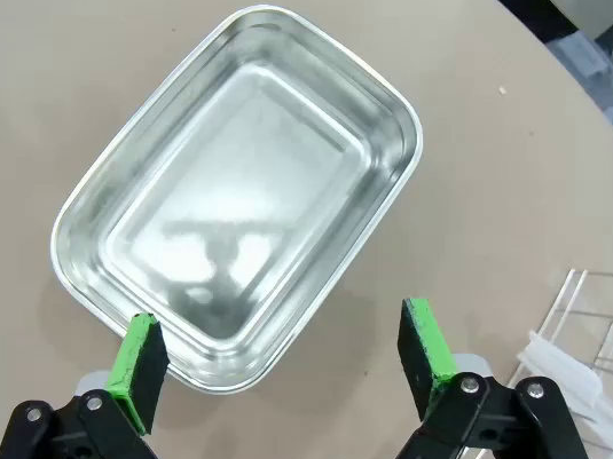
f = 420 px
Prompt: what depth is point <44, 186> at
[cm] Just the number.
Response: 22.8

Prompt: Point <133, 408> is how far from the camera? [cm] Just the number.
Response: 9.6

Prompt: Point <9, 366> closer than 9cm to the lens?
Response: no

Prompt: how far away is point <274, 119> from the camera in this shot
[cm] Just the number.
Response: 25.9

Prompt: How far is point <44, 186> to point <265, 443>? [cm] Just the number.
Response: 21.7

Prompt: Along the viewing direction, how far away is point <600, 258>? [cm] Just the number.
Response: 31.4

